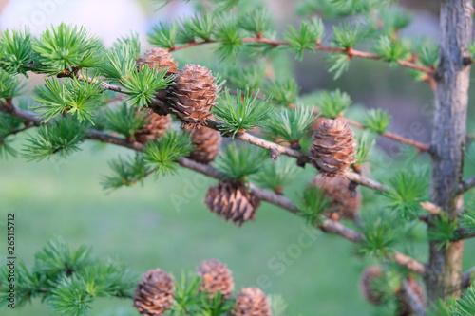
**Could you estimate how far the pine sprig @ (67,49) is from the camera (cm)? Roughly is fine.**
32 cm

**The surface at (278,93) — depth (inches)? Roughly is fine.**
19 in

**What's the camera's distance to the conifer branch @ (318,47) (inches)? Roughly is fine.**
18 in

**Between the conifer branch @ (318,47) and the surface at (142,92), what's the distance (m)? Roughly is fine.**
0.16 m

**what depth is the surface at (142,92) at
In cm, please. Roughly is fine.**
33 cm

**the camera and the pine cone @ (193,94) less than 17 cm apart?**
no

